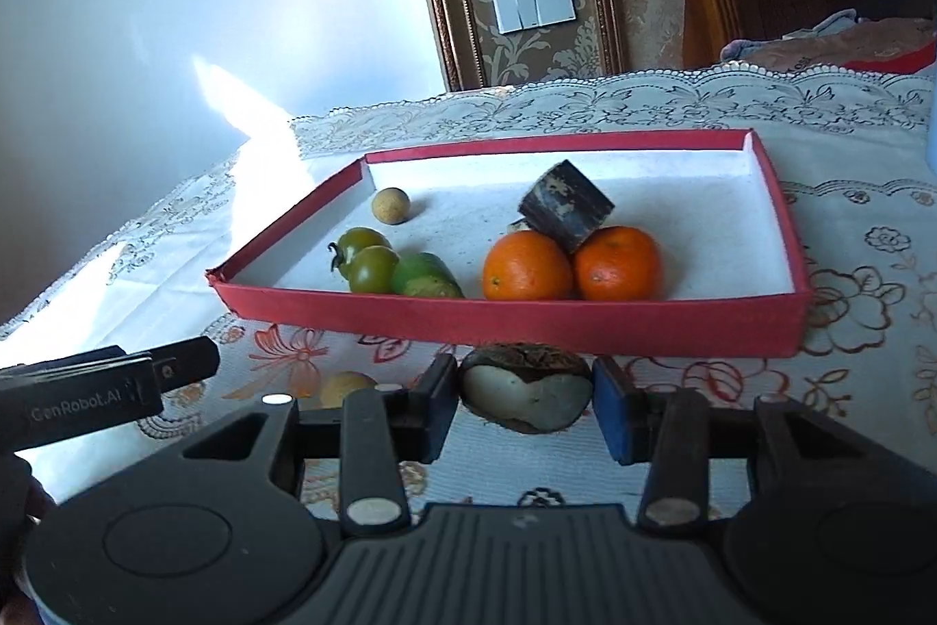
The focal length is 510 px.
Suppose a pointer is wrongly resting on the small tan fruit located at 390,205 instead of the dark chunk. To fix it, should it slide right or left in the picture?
right
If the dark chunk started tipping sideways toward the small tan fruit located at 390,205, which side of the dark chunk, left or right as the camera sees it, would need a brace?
left
